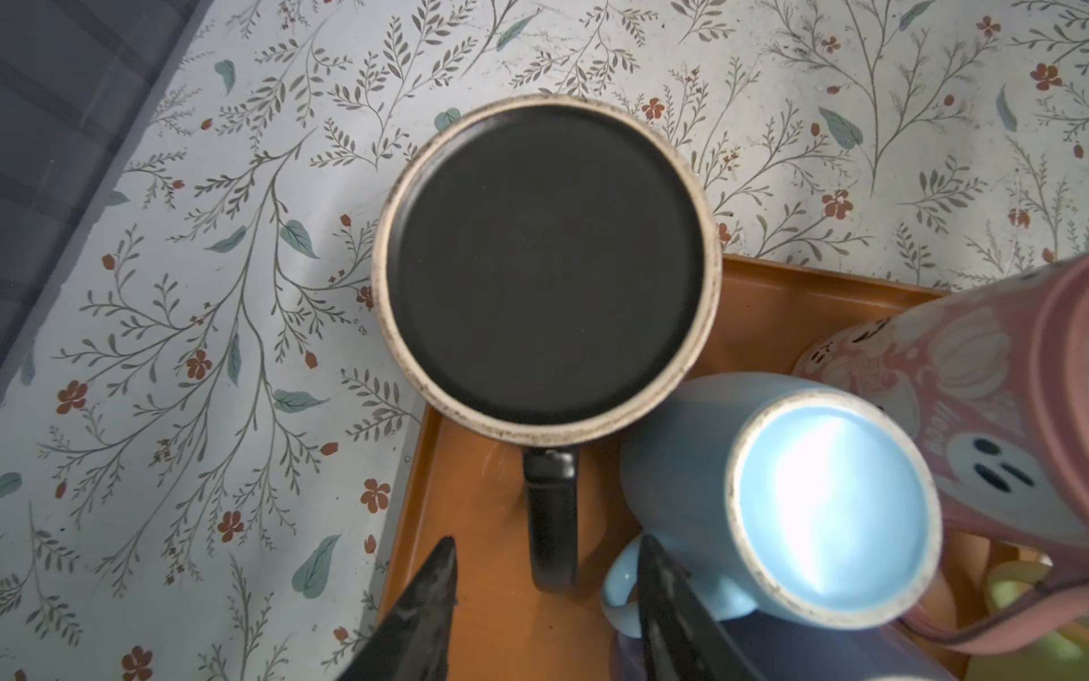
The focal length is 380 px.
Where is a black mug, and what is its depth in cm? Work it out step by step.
Position in the image: (546, 270)
Opposite edges: (431, 405), (714, 228)
Size in the image = √((714 − 431)² + (405 − 228)²) = 334 px
Real size ≈ 9.3 cm
Depth = focal length × real size / size in the image = 380 × 9.3 / 334 = 10.6 cm
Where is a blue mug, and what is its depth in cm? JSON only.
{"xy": [777, 483], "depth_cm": 10.6}
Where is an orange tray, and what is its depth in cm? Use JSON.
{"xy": [527, 634], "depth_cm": 19.1}
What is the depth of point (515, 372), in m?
0.106
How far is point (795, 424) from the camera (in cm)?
10.8
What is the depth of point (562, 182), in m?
0.118
